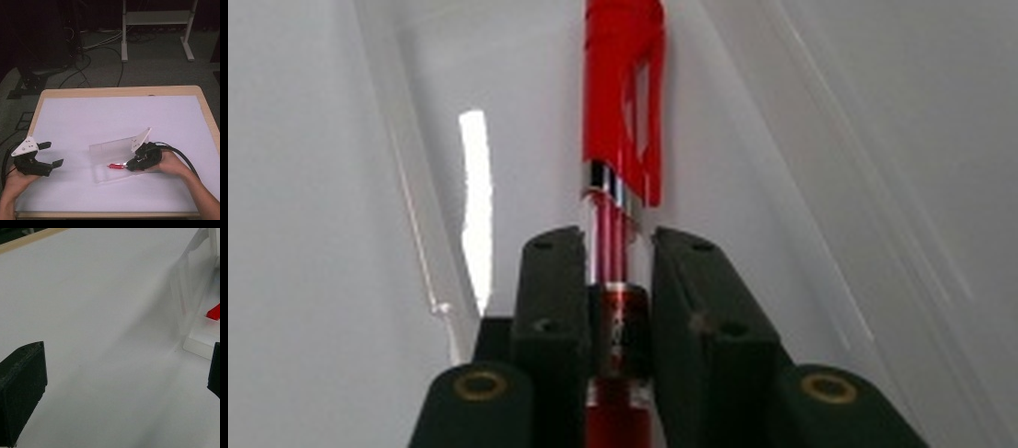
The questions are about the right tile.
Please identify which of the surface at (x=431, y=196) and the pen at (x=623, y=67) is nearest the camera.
the pen at (x=623, y=67)
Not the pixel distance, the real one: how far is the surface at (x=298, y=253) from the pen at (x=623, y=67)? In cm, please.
7.6 cm
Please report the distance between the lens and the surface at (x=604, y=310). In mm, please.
89 mm
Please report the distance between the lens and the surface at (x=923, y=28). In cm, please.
13.9 cm
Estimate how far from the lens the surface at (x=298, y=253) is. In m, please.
0.127 m
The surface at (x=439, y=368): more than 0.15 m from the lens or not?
no
